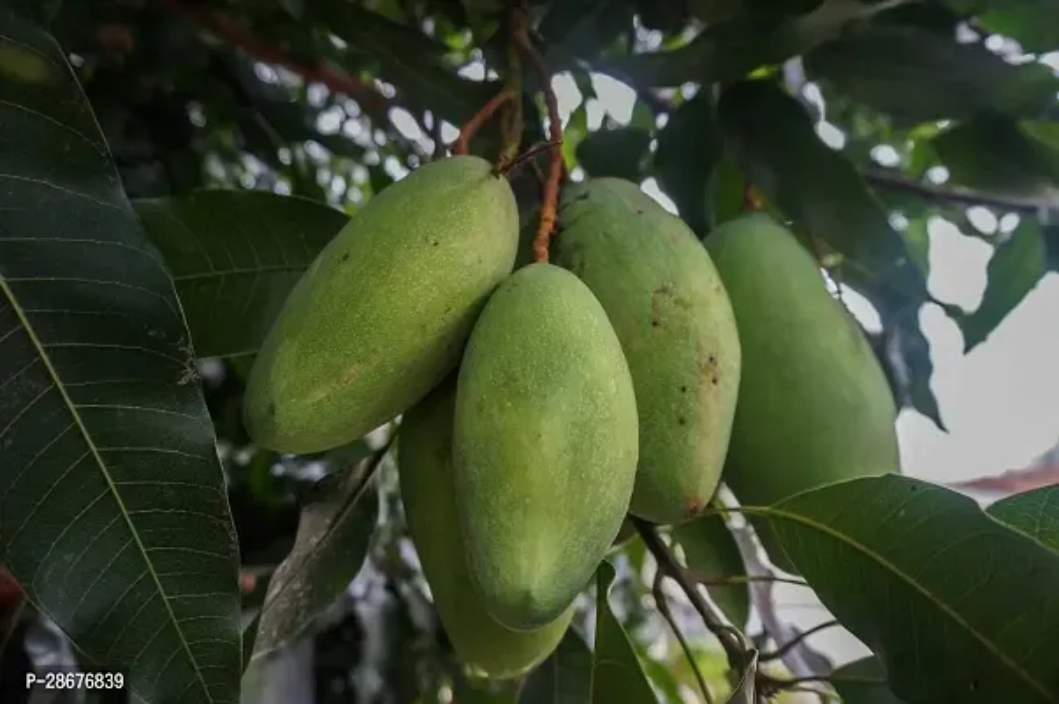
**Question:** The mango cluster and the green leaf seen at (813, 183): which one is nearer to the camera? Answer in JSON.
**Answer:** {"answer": "mango cluster"}

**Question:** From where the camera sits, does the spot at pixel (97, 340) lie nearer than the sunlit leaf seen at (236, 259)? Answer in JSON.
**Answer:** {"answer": true}

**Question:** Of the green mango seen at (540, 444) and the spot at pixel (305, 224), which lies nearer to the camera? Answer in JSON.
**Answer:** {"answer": "green mango seen at (540, 444)"}

